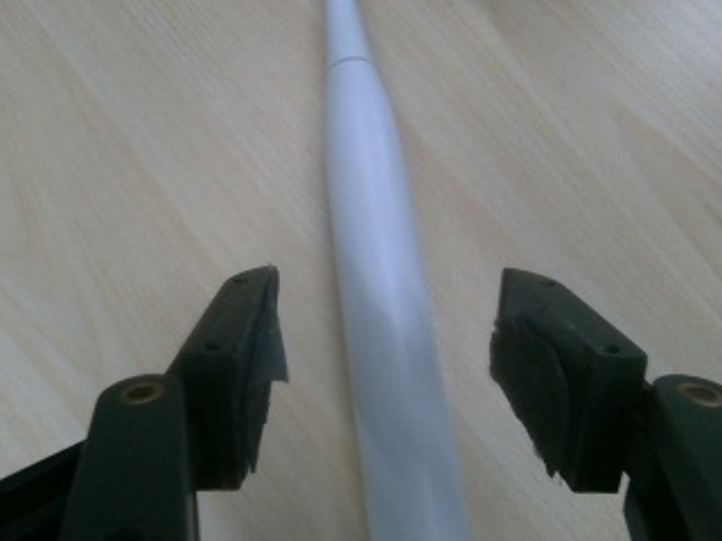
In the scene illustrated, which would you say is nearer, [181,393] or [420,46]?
[181,393]

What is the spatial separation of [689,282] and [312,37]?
0.157m

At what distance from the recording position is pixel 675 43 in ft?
0.621

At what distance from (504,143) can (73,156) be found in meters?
0.149

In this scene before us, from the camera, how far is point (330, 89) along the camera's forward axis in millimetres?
167

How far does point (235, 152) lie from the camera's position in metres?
0.167

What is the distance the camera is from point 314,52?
0.585 feet

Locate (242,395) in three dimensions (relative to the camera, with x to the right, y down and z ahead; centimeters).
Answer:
(-1.7, 1.8, 7.0)

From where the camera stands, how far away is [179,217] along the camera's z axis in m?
0.160

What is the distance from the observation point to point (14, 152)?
6.37 inches

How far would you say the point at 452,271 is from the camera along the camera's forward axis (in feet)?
0.533

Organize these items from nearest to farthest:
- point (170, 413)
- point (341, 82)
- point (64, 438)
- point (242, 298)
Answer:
point (170, 413)
point (242, 298)
point (64, 438)
point (341, 82)

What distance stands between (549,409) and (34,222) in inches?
6.39

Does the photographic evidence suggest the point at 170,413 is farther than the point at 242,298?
No

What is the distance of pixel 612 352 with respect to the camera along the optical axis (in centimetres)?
7.1

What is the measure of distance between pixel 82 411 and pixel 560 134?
0.600 feet

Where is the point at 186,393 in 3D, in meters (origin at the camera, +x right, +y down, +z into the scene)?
(-0.024, 0.017, 0.067)

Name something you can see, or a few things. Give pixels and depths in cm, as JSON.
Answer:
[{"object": "white electric toothbrush", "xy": [384, 305], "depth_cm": 14.1}]
